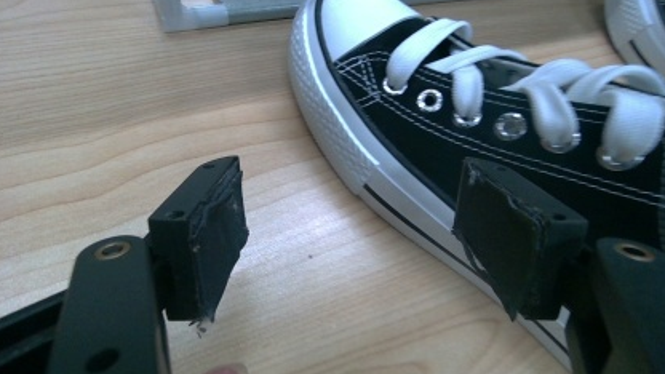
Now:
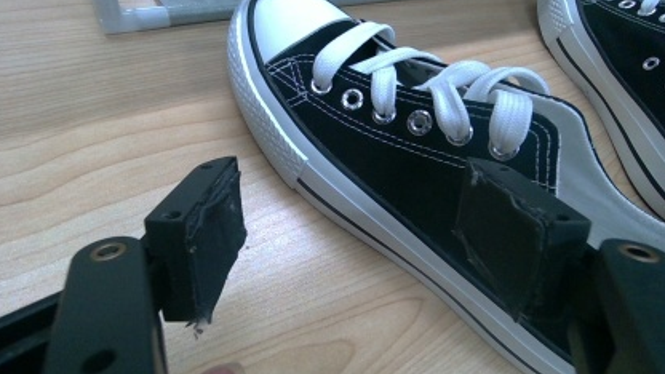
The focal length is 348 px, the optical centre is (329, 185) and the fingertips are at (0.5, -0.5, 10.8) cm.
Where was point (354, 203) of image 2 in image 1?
[428, 213]
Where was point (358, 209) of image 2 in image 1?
[432, 219]
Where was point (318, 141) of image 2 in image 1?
[392, 145]
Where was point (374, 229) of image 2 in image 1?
[448, 241]
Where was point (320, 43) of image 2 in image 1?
[393, 41]
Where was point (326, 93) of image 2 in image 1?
[401, 93]
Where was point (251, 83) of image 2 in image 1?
[318, 82]
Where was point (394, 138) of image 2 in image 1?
[478, 143]
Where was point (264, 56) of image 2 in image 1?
[333, 54]
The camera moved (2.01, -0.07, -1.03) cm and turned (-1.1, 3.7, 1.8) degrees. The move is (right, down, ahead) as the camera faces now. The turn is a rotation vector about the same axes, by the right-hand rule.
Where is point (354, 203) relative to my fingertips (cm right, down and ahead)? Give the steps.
In image 1: (428, 213)
Lens distortion: small
Without the rotation = (428, 213) rotated by (1.1, -3.7, -1.8) degrees = (405, 203)
Parallax in x = 405 - 354 = 51 px
Pixels from centre = 405 - 329 = 76 px
Depth = (focal length * move right - pixels from centre * move ahead) / parallax = (348 * 2.01 - 76 * (-1.03)) / 51 = (699.48 - (-78.28)) / 51 = 777.76 / 51 = 15.3 cm
Right of the camera = (x - centre x) * depth / focal length = (354 - 329) * 15.3 / 348 = 1.1 cm
Down from the camera = (y - centre y) * depth / focal length = (203 - 185) * 15.3 / 348 = 0.8 cm
From the fingertips = (right, down, depth) - fingertips = (1.1, 0.8, 15.3) - (0.5, -0.5, 10.8) = (0.6, 1.3, 4.5) cm
Is that point where the fingertips would close? no
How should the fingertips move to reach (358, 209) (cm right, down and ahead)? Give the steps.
In image 1: (432, 219)
Lens distortion: small
Without the rotation = (432, 219) rotated by (1.1, -3.7, -1.8) degrees = (409, 209)
Parallax in x = 409 - 358 = 51 px
Pixels from centre = 409 - 329 = 80 px
Depth = (focal length * move right - pixels from centre * move ahead) / parallax = (348 * 2.01 - 80 * (-1.03)) / 51 = (699.48 - (-82.4)) / 51 = 781.88 / 51 = 15.3 cm
Right of the camera = (x - centre x) * depth / focal length = (358 - 329) * 15.3 / 348 = 1.3 cm
Down from the camera = (y - centre y) * depth / focal length = (209 - 185) * 15.3 / 348 = 1.1 cm
From the fingertips = (right, down, depth) - fingertips = (1.3, 1.1, 15.3) - (0.5, -0.5, 10.8) = (0.8, 1.6, 4.5) cm
Is that point where the fingertips would close? no
